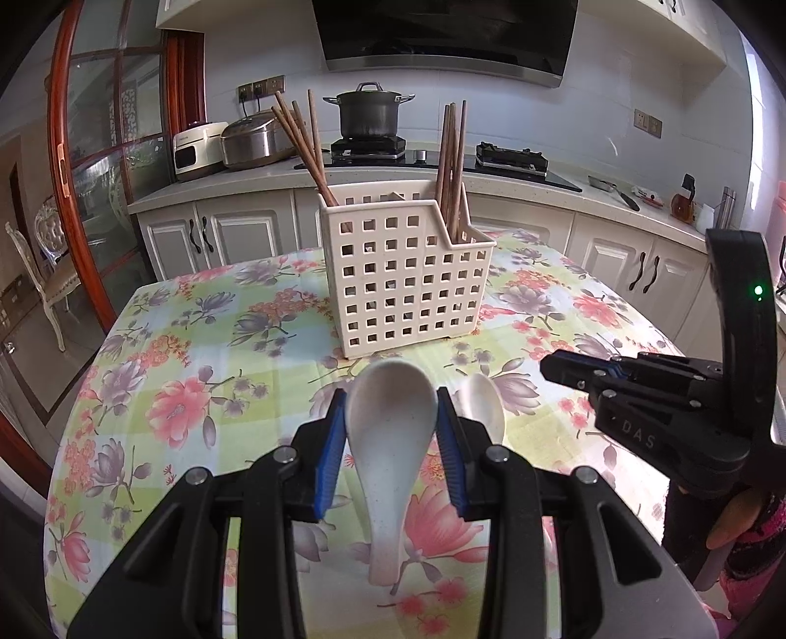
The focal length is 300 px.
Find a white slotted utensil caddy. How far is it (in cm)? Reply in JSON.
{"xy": [402, 285], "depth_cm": 25.4}
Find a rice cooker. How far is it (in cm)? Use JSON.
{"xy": [197, 145], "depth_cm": 85.2}
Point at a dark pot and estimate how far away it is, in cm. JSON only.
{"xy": [369, 114], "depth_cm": 75.9}
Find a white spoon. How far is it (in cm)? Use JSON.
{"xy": [391, 402], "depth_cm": 11.5}
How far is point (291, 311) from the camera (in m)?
0.355
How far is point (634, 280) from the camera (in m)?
0.698
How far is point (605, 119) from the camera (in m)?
0.831
